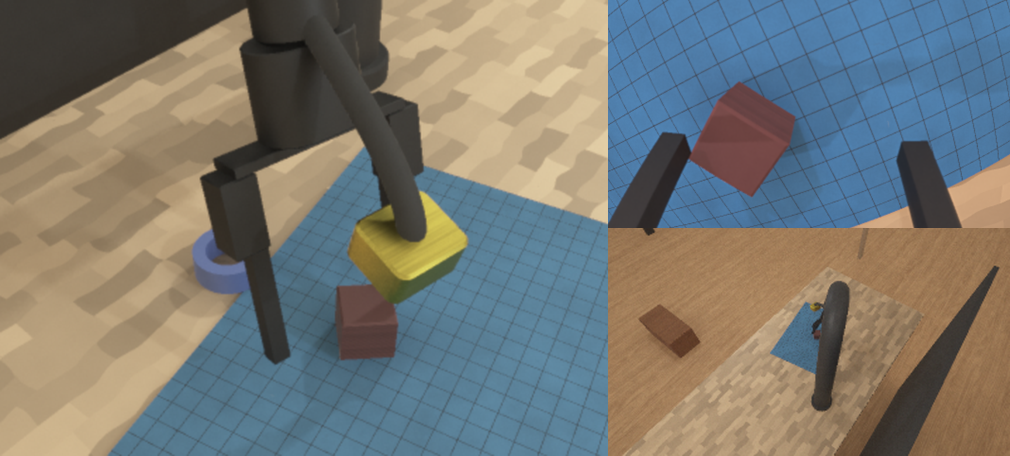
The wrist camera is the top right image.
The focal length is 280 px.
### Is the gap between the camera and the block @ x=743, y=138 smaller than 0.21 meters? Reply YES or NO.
YES

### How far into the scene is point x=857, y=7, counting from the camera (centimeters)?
12.5 centimeters

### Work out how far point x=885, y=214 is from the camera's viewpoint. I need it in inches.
6.6 inches

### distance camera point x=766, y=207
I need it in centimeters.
16.8 centimeters

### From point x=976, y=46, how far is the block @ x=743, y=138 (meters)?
0.128 meters

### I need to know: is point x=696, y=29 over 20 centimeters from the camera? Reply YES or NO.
NO

